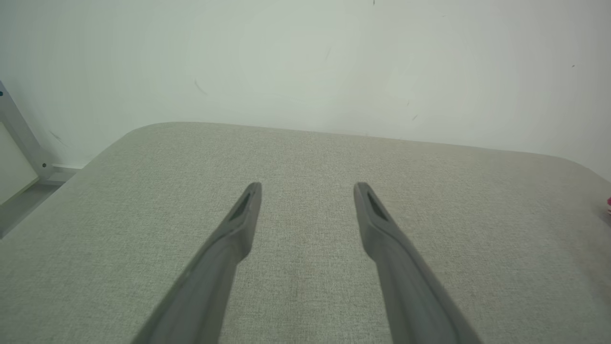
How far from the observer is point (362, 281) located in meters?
0.212

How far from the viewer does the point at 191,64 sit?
53.7cm

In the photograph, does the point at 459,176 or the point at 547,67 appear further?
the point at 547,67

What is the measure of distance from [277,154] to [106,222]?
22.3 centimetres

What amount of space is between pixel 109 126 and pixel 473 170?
0.859m

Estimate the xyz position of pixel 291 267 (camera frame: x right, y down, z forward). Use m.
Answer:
(-0.011, 0.096, 0.218)

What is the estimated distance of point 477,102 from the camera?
59.1 cm

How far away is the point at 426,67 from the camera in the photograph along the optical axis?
21.45 inches

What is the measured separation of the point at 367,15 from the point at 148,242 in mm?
554

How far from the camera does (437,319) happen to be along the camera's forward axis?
0.175 ft

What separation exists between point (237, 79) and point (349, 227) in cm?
45.6

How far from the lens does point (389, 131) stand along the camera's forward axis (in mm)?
634

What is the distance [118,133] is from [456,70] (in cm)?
89.2

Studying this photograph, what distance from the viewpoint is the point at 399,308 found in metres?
0.061

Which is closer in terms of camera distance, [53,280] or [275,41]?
[53,280]

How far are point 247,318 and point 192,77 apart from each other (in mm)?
543

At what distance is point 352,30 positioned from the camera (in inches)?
19.74

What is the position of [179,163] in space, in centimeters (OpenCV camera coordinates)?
(-17.8, -0.3, 33.2)

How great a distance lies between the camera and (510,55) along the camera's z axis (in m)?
0.527

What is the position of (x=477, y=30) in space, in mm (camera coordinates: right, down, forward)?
(386, -301, 500)

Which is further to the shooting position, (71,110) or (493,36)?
(71,110)

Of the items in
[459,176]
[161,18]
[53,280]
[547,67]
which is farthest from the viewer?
[547,67]

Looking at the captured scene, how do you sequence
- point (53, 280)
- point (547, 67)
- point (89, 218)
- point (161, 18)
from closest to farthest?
point (53, 280), point (89, 218), point (161, 18), point (547, 67)
